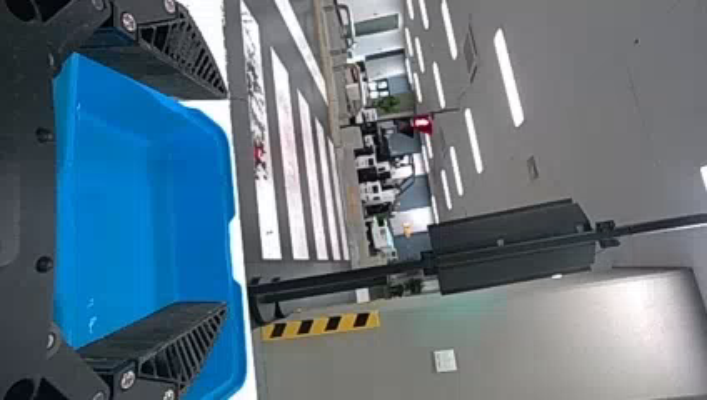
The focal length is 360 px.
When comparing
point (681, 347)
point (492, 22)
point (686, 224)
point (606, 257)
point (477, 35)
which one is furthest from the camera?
point (477, 35)

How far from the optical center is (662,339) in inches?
82.53

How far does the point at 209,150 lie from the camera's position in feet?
1.544

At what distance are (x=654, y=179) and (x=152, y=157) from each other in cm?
295.7

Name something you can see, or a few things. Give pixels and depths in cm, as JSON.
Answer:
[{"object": "bare bin floor", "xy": [124, 224], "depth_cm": 37.8}]

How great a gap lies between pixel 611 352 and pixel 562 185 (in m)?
1.920

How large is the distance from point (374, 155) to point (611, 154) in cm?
524.2

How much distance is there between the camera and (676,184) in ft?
7.284

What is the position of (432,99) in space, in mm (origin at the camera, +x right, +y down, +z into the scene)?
(1470, -1986, 7236)

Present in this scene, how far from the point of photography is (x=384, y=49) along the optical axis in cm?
761.1

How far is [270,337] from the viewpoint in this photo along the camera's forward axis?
2.409 metres

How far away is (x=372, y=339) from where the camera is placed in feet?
7.621

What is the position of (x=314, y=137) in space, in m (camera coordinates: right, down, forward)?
(-0.638, -0.867, 5.160)

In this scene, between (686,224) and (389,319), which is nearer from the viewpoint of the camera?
(686,224)

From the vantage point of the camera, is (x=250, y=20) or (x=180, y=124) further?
(x=250, y=20)

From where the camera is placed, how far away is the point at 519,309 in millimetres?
2240

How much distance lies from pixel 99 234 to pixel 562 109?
12.637 feet

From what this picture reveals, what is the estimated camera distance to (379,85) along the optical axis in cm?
758.7
